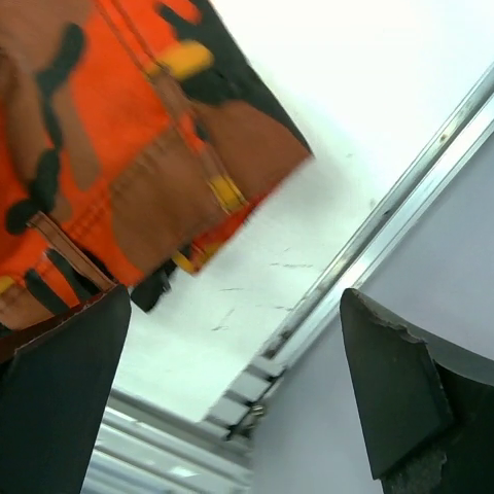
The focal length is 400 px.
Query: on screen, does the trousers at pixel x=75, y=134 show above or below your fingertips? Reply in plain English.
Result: In the photo, the trousers at pixel x=75, y=134 is above the fingertips.
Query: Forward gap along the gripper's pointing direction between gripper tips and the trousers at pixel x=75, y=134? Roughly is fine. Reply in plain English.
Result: About 0.07 meters.
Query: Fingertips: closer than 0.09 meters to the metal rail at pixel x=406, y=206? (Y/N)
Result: N.
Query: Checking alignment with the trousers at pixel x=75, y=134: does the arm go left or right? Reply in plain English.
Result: Looks like left.
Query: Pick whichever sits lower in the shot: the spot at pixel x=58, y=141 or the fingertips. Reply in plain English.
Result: In the shot, the fingertips appear lower than the spot at pixel x=58, y=141.
